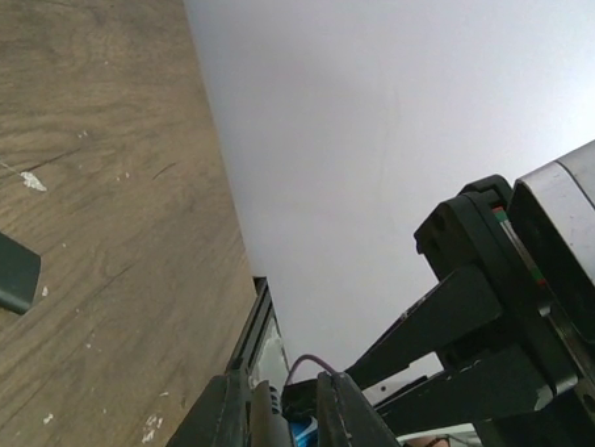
Checking the surface at (436, 5) against the surface at (82, 0), the one with less depth is the surface at (82, 0).
Of the two, the surface at (459, 158) and the surface at (172, 8), the one nearest the camera is the surface at (172, 8).
The front-to-back separation from the surface at (515, 356) back to the surface at (318, 343) is 0.724m.
The distance from the camera to the surface at (66, 171) comes out to 0.365m.
The real-world distance between the surface at (318, 343) and the surface at (66, 171) is approximately 0.611m.
